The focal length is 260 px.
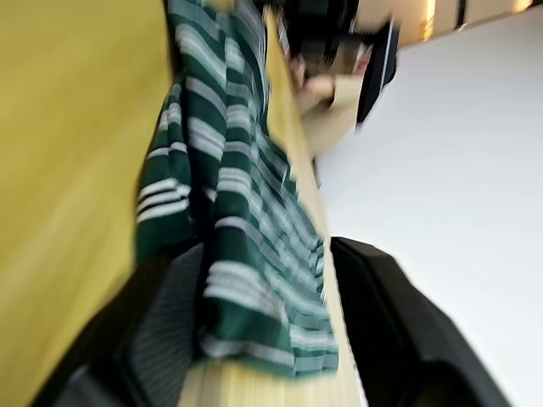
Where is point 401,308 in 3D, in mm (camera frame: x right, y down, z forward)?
(30, 21, 60)

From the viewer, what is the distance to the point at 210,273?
3.62 inches

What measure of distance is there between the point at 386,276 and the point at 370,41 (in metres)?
0.259

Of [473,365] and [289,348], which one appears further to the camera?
[289,348]

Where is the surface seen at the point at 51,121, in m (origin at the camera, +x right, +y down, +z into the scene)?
(-0.059, -0.026, 0.069)

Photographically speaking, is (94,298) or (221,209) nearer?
(94,298)

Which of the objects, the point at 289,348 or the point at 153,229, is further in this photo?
the point at 289,348

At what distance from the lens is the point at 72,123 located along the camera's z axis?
0.075 metres

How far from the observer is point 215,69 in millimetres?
132

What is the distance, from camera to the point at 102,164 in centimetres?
8.2

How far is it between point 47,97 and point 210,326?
8.2 centimetres

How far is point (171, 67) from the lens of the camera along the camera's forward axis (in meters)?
0.130

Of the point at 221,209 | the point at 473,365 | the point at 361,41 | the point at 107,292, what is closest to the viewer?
the point at 473,365

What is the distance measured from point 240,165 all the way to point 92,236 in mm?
67

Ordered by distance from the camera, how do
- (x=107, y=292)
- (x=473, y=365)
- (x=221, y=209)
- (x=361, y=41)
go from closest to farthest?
(x=473, y=365) < (x=107, y=292) < (x=221, y=209) < (x=361, y=41)

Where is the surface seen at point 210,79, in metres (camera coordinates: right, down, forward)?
(-0.028, -0.067, 0.124)

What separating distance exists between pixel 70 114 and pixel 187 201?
43 mm

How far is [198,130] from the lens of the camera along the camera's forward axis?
112 millimetres

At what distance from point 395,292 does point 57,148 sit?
0.315 ft

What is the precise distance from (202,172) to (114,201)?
3.5 cm

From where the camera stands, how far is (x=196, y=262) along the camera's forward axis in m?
0.088

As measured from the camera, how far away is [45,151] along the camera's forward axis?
0.217 feet

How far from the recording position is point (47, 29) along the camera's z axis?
0.073m
